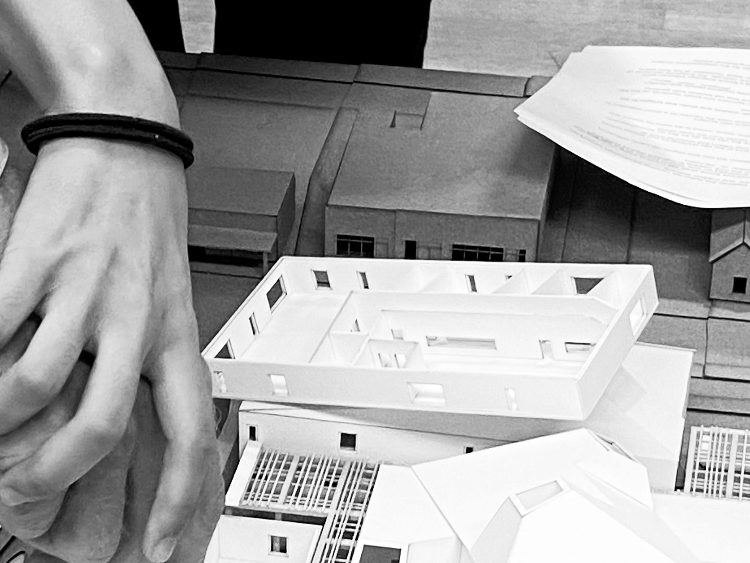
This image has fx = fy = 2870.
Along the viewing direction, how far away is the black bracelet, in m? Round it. 1.08 m from the camera.
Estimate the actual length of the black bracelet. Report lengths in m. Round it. Estimated 0.06 m.
